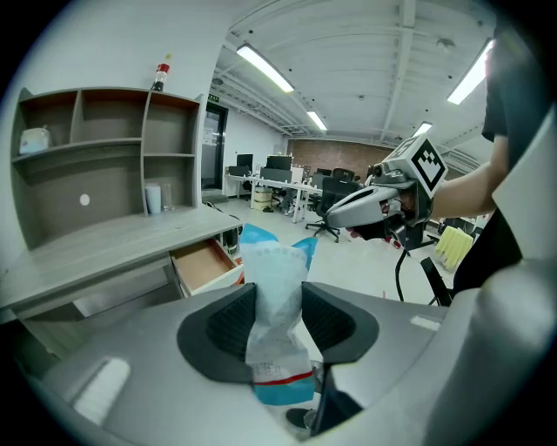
Depth reading at the point at [340, 248]?
a) 0.9 m b) 1.9 m c) 0.5 m d) 3.7 m
Answer:
b
Camera-wise, the point at [394, 231] or the point at [330, 256], which is closer?
a) the point at [330, 256] b) the point at [394, 231]
Answer:
b
Order the point at [170, 228] and the point at [373, 125] by distance to the camera: which is closest?
a) the point at [373, 125] b) the point at [170, 228]
Answer:
b
Please tell me the depth of the point at [184, 231] as seen from the camera.
a) 0.1 m b) 0.8 m c) 0.4 m d) 0.2 m
Answer:
c
